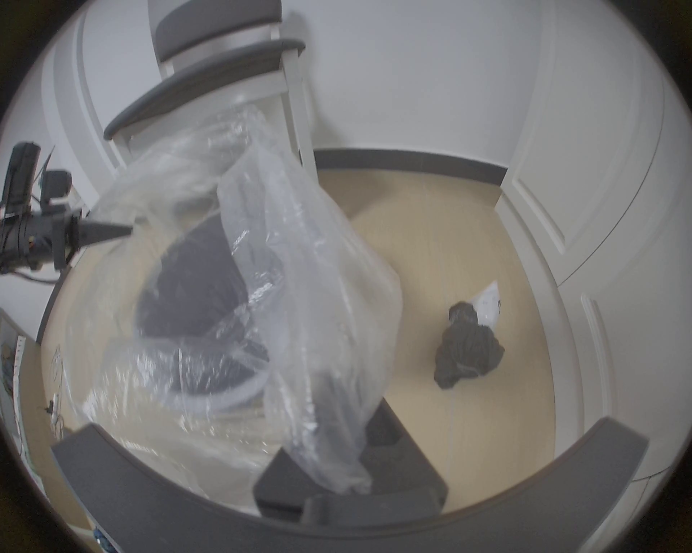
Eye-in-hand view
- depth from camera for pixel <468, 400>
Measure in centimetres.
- about 25.8 centimetres
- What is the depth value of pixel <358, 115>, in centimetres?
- about 55.8 centimetres
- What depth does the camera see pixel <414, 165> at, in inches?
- about 26.7 inches
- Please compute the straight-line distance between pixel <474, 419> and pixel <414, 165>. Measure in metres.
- about 0.842 metres
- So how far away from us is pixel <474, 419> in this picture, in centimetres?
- about 23.6 centimetres
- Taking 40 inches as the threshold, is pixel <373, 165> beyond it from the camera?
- no
